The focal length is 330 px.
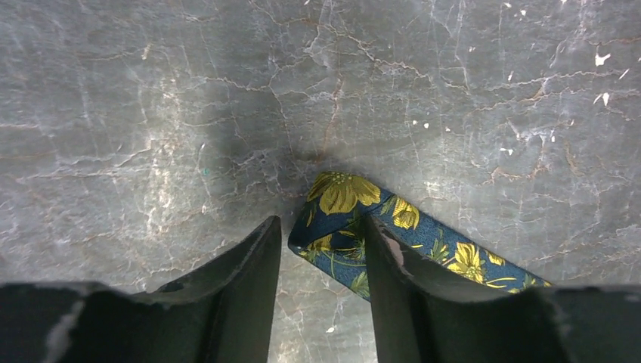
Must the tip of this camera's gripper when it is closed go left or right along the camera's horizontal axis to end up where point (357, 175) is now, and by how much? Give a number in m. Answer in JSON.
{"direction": "right", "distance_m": 0.019}

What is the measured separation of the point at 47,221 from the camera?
14.2 cm

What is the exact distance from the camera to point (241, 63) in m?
0.143

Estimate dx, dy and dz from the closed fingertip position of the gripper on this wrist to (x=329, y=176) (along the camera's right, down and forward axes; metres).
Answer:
(0.004, -0.021, 0.015)

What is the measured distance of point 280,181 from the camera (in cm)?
16.3

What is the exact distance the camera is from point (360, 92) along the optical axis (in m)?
0.160

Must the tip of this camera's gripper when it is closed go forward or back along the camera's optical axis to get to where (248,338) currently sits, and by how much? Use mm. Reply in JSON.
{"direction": "back", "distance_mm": 73}

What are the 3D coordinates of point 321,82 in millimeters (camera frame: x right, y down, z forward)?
(-2, -47, 154)

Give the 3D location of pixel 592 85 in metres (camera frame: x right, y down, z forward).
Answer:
(0.161, -0.059, 0.195)

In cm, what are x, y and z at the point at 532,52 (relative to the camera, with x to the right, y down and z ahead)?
(11.4, -7.2, 17.9)

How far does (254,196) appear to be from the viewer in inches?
6.37

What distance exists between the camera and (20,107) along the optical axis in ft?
0.419

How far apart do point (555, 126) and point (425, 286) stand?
0.182m

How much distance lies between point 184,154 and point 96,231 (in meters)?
0.054

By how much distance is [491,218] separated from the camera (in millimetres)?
205

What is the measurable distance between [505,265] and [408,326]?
0.186 m

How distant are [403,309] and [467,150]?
142 mm

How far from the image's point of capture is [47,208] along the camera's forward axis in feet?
0.460

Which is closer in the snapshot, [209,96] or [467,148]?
[209,96]

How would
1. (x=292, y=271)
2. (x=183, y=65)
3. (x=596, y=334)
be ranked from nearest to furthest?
(x=596, y=334), (x=183, y=65), (x=292, y=271)

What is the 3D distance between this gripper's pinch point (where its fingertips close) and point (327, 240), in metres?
0.010

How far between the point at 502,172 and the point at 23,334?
21.5 cm

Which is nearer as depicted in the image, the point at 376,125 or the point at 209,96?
the point at 209,96

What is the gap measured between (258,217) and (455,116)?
118mm

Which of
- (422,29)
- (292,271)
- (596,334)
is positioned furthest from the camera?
(292,271)

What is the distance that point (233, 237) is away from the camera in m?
0.165

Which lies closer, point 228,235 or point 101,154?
point 101,154
